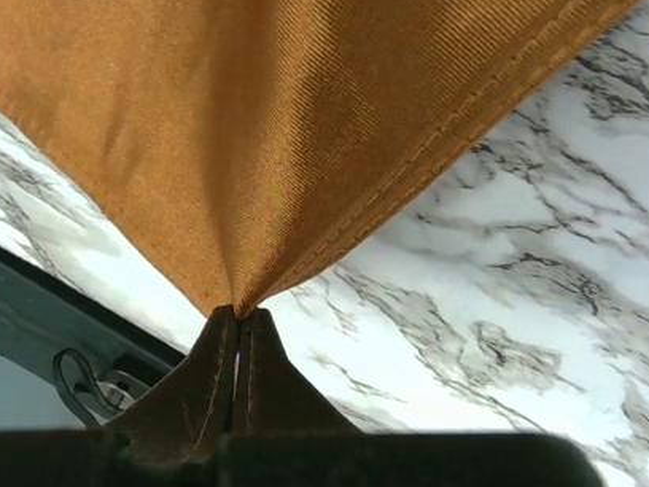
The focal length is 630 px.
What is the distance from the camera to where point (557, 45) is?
0.337 feet

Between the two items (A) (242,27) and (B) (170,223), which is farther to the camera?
(B) (170,223)

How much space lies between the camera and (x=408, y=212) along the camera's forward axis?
14.7 cm

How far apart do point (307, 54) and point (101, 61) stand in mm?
57

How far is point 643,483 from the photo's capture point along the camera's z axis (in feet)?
0.676

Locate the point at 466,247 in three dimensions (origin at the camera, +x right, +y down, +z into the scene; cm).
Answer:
(3.3, 0.1, 15.0)

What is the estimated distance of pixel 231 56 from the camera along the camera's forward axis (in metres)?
0.122

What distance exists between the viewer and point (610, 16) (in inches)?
3.83

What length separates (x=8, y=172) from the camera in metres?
0.199

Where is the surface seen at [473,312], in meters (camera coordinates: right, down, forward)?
(0.039, 0.018, 0.168)

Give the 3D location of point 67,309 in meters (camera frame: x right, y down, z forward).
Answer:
(-0.116, 0.030, 0.274)

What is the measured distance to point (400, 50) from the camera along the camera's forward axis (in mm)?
110

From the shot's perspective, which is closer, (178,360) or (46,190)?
(46,190)

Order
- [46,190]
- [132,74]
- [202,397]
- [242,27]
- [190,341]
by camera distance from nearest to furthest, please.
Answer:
[202,397], [242,27], [132,74], [46,190], [190,341]

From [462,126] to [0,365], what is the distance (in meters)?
0.362

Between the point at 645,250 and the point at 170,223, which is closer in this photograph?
the point at 645,250

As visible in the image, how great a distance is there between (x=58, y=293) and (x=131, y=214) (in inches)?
4.47

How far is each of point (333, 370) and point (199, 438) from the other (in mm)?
152

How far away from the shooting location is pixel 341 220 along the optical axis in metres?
0.138

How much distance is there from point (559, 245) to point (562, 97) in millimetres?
39

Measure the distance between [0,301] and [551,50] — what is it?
11.05 inches

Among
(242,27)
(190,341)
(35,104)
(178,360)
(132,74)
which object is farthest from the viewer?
(178,360)

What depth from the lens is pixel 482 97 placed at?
4.46 inches
